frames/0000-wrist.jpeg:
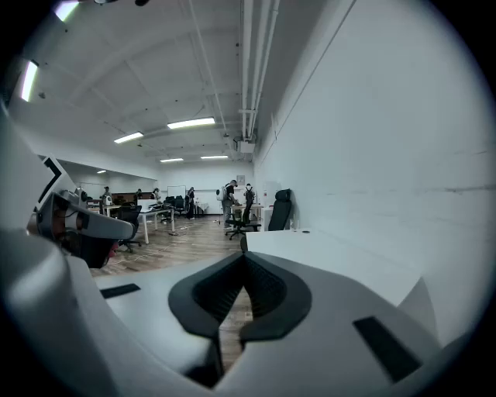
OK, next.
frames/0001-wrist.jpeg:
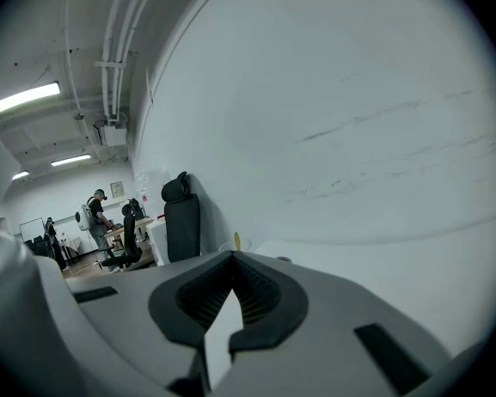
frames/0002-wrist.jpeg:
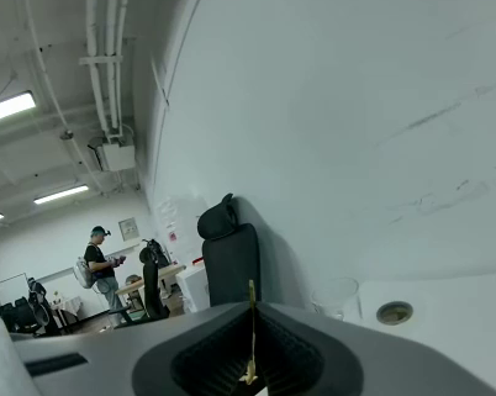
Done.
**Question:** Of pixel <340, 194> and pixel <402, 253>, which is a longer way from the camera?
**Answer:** pixel <340, 194>

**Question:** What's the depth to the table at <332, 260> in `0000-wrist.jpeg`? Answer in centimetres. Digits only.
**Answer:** 42

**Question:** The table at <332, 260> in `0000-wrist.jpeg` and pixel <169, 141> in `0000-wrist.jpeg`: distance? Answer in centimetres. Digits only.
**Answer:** 581

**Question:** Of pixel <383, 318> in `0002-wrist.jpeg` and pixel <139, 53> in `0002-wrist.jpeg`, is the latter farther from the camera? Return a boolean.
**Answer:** true

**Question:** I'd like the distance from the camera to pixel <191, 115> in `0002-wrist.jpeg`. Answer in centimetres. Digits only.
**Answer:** 108

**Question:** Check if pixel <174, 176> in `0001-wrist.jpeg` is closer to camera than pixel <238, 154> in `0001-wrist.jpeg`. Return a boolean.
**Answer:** false

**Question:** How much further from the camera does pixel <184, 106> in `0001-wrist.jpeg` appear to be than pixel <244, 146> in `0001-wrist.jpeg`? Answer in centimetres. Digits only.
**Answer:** 18

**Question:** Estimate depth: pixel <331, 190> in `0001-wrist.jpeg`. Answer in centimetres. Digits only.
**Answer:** 32

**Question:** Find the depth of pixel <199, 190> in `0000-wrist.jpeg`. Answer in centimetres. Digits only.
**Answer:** 521

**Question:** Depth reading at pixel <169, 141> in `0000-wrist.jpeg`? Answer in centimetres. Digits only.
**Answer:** 420

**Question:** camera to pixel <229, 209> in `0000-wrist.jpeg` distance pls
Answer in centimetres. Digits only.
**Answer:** 371

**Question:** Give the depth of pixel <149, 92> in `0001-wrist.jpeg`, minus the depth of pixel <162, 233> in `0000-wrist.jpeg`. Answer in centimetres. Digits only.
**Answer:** -214

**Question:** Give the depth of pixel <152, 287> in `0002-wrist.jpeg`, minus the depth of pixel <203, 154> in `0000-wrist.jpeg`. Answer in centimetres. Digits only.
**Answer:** -331

